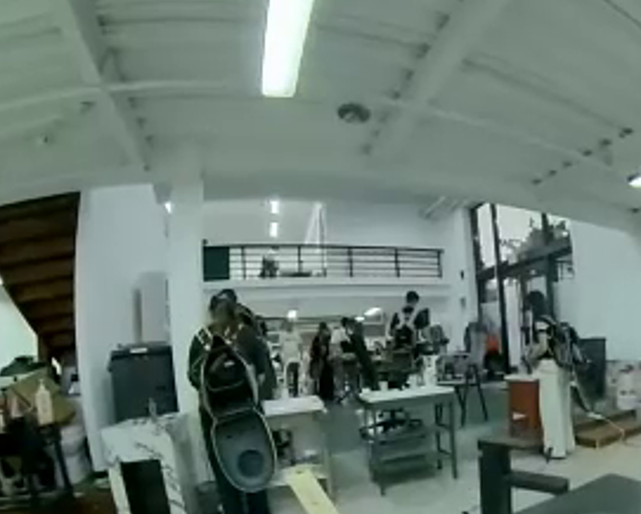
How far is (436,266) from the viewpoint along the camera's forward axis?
5679 millimetres

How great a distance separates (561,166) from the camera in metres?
3.141

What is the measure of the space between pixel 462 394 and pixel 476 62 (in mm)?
3020

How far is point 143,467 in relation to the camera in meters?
1.971

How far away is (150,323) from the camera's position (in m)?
3.833

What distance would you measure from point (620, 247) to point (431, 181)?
3.158 m

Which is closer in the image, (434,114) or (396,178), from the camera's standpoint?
(434,114)

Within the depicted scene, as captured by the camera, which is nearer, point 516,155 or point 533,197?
point 516,155

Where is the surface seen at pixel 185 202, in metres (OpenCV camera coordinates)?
(-1.030, -0.437, 2.934)

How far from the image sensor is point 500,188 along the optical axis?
11.440 ft

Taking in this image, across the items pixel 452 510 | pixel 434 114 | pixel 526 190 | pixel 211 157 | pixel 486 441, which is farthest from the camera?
pixel 526 190

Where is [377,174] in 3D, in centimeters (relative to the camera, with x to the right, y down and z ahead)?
(47.1, -73.4, 324.1)

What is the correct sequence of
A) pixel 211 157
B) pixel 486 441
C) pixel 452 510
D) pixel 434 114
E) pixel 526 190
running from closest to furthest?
pixel 486 441 < pixel 452 510 < pixel 434 114 < pixel 211 157 < pixel 526 190

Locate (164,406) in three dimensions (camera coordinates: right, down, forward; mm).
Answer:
(-1237, 1032, 2599)

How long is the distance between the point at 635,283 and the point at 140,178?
5.626 meters

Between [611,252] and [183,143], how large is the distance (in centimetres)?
528.0

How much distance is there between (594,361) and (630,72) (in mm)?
3536

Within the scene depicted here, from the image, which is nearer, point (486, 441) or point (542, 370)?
point (486, 441)

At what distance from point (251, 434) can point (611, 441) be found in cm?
321.1

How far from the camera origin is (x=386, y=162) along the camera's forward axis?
10.638ft

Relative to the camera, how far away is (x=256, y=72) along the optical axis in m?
2.350

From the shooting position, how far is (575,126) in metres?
2.514

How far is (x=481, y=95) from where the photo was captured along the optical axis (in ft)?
7.975
